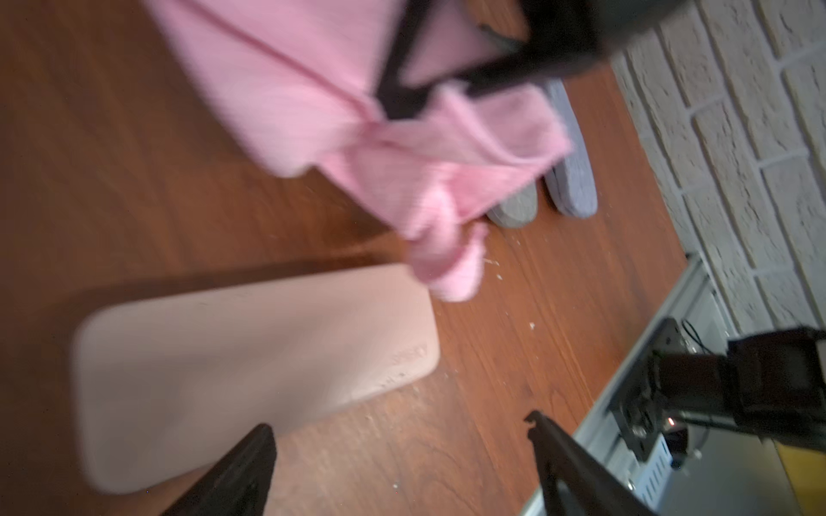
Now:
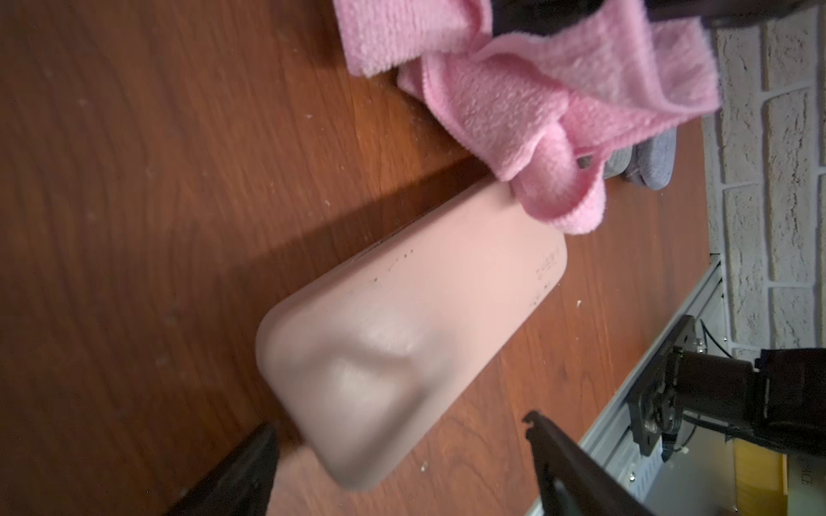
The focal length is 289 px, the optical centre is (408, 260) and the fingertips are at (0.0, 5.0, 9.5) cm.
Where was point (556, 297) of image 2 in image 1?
[505, 323]
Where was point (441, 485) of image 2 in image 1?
[415, 500]
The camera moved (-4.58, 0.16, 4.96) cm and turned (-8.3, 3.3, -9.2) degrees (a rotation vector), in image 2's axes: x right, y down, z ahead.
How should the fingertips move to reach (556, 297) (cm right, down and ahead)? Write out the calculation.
Same point in image 1: (505, 323)
Lens distortion: small
Without the rotation = (505, 323) rotated by (8.3, -3.3, 9.2) degrees = (477, 292)
Shift in x = 477 - 556 = -79 px
Pixels from centre = 477 - 408 = 69 px
Depth = (focal length * move right - pixels from centre * move ahead) / shift = (289 * (-4.58) - 69 * 4.96) / (-79) = (-1323.62 - 342.24) / (-79) = -1665.86 / (-79) = 21.1 cm
Right of the camera ~ 10.9 cm
Down from the camera ~ 2.5 cm
From the fingertips = (right, down, depth) - fingertips = (10.9, 2.5, 21.1) - (0.0, 5.0, 9.5) = (10.9, -2.5, 11.6) cm
Between the fingers? no
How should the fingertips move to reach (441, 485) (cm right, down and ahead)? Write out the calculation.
Same point in image 1: (415, 500)
Lens distortion: small
Without the rotation = (415, 500) rotated by (8.3, -3.3, 9.2) degrees = (367, 434)
Shift in x = 367 - 441 = -74 px
Pixels from centre = 367 - 408 = -41 px
Depth = (focal length * move right - pixels from centre * move ahead) / shift = (289 * (-4.58) - (-41) * 4.96) / (-74) = (-1323.62 - (-203.36)) / (-74) = -1120.26 / (-74) = 15.1 cm
Right of the camera ~ 1.7 cm
Down from the camera ~ 11.0 cm
From the fingertips = (right, down, depth) - fingertips = (1.7, 11.0, 15.1) - (0.0, 5.0, 9.5) = (1.7, 6.0, 5.6) cm
Between the fingers? no
